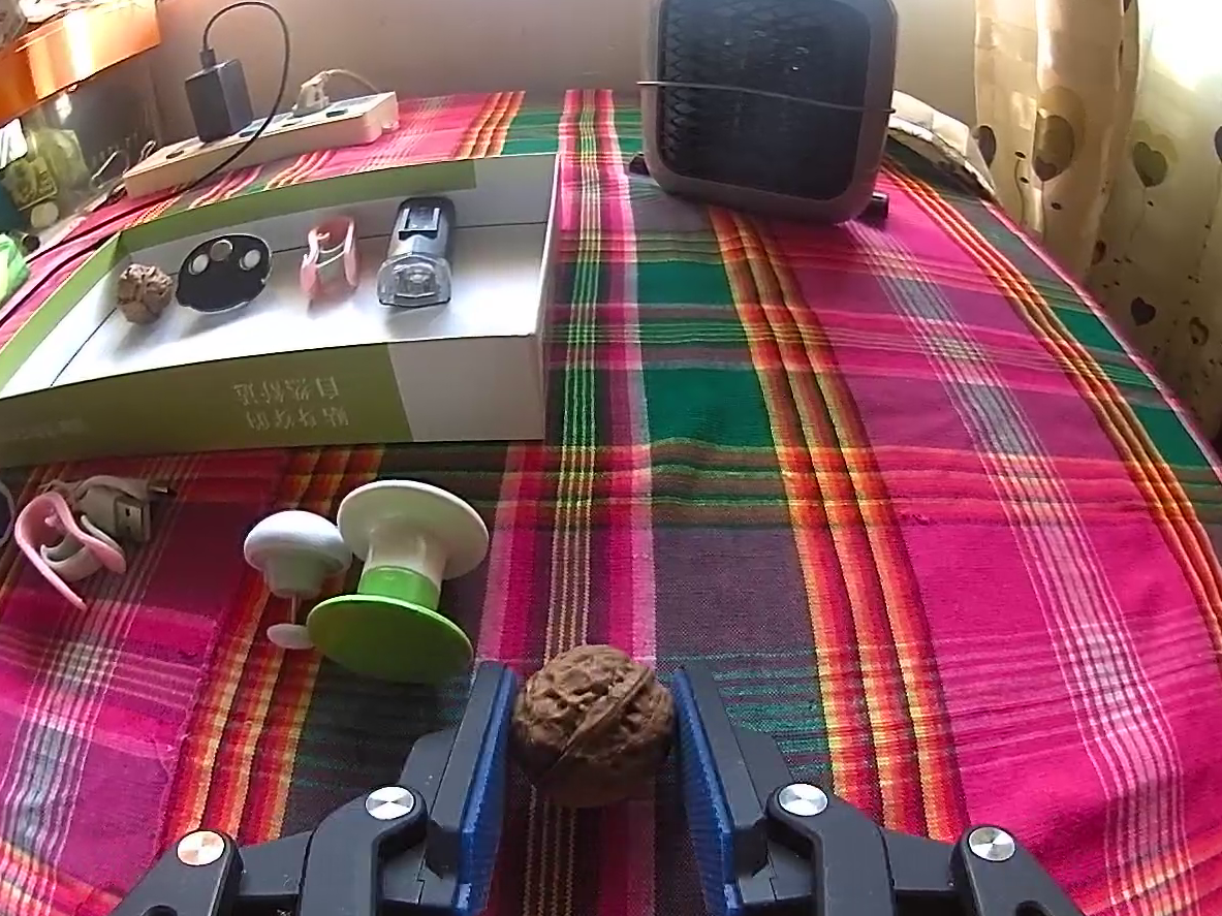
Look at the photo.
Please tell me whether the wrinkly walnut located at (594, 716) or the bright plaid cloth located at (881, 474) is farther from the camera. the bright plaid cloth
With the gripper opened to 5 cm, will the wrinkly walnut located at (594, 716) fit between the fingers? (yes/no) yes
